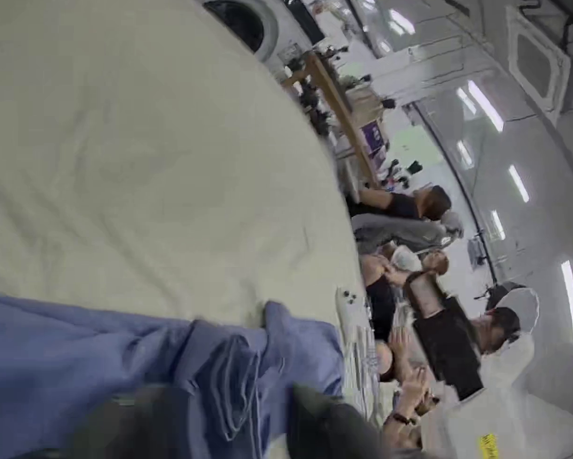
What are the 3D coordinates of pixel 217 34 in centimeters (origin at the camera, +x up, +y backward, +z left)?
(51.4, -57.5, 14.3)

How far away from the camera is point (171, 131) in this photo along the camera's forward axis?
0.831ft

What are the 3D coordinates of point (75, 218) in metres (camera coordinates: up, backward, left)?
(0.011, -0.134, 0.131)

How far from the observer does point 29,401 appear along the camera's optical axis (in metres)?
0.06

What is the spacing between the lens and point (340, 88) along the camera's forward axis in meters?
1.39

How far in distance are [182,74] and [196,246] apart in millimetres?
258

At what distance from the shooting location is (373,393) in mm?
706

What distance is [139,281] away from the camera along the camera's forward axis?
0.17 meters

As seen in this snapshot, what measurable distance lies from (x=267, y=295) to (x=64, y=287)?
23.5 centimetres

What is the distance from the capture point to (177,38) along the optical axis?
14.05 inches

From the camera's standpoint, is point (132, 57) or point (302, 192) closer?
point (132, 57)

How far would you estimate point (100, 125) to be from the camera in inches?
6.74

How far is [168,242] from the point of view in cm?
20.3

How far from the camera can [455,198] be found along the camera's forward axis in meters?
6.05

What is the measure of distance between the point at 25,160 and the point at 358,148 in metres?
1.84

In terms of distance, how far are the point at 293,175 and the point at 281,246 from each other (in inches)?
9.57

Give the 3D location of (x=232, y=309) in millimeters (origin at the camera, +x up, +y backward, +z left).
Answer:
(-78, -249, 51)

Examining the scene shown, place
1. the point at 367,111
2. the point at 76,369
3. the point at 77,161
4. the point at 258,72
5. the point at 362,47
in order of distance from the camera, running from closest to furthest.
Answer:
the point at 76,369 < the point at 77,161 < the point at 258,72 < the point at 367,111 < the point at 362,47

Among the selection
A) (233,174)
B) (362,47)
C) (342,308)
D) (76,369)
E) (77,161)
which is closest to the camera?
(76,369)

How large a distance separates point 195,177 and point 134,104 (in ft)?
0.32

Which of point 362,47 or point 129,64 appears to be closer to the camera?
point 129,64

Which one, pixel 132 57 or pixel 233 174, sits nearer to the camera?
pixel 132 57

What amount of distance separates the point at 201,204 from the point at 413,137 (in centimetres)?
576.4
